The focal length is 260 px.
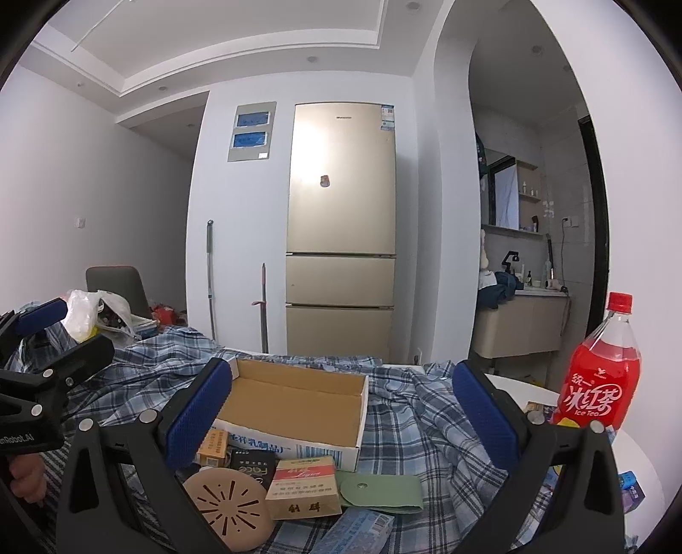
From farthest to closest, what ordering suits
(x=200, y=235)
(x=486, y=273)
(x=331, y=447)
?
(x=200, y=235), (x=486, y=273), (x=331, y=447)

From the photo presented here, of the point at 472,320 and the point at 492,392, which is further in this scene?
the point at 472,320

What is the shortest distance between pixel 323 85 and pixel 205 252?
1554 millimetres

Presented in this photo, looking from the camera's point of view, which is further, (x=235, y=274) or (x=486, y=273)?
(x=235, y=274)

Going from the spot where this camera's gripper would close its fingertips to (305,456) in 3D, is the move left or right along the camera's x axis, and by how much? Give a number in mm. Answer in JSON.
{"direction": "left", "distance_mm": 38}

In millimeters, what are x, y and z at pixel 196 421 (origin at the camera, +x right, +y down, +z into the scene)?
(-48, 46, 69)

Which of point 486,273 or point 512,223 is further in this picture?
point 512,223

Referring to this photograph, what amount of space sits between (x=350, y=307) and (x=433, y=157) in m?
1.001

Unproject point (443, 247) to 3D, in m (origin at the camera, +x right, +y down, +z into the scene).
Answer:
(0.535, -0.192, 1.283)

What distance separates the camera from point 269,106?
1.603m

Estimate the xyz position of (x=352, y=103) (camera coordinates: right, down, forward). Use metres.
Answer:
(0.065, -0.946, 1.130)

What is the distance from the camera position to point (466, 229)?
126.6 centimetres

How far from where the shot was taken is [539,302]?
1253 millimetres

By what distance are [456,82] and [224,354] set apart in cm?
182.9

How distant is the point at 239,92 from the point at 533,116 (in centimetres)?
249.5

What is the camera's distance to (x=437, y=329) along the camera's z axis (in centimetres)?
133.4

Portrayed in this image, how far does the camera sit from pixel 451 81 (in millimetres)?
1149

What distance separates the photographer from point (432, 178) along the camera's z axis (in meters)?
1.393

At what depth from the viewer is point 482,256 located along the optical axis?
1.297 metres

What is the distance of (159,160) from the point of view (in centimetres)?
248.9

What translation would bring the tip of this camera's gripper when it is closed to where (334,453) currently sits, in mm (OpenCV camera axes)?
(-7, 137, 99)

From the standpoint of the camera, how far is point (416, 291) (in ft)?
5.585

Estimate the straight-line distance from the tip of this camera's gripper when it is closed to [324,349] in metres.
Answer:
1.178

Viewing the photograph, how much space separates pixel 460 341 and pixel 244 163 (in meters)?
1.840

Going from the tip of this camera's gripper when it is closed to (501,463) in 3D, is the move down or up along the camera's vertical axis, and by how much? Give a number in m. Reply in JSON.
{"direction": "down", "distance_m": 0.019}

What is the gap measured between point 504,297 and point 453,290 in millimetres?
307

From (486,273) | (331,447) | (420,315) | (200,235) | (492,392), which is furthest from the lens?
(200,235)
